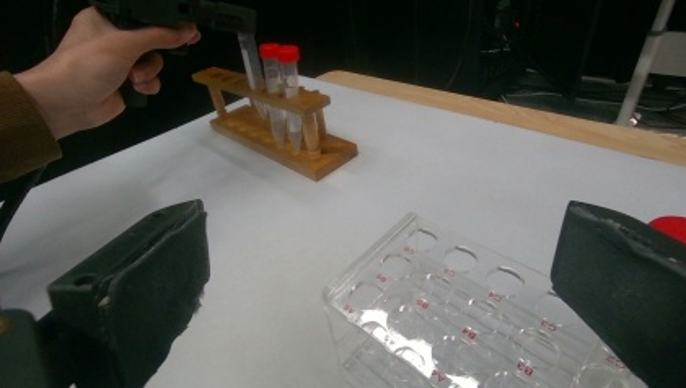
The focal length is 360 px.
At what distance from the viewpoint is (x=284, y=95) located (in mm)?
367

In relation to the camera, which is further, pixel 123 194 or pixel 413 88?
pixel 413 88

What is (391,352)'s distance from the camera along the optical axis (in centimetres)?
15.0

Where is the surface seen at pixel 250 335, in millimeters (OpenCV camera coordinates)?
(-65, 98, 246)

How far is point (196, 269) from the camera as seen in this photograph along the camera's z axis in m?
0.08

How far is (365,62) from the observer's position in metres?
1.65

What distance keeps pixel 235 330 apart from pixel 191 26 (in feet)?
0.86

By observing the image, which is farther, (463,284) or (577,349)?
(463,284)

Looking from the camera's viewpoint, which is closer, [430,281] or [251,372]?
[430,281]

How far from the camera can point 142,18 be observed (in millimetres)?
293

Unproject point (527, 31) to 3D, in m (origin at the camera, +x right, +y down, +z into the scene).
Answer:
(0.969, -0.854, 1.847)

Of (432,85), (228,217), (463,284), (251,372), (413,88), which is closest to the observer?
(463,284)

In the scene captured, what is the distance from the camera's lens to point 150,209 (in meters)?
0.38

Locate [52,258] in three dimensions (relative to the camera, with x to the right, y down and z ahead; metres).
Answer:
(-0.281, 0.062, 0.341)

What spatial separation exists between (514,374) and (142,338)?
13.5cm

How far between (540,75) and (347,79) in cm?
177.1

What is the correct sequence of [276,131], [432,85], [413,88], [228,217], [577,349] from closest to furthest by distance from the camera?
[577,349]
[228,217]
[276,131]
[413,88]
[432,85]

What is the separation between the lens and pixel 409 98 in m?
0.57

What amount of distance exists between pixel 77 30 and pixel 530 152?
1.455 feet

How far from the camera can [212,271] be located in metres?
0.30

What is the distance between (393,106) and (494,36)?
1536 millimetres

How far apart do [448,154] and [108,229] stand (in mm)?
372

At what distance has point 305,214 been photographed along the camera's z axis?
1.128ft
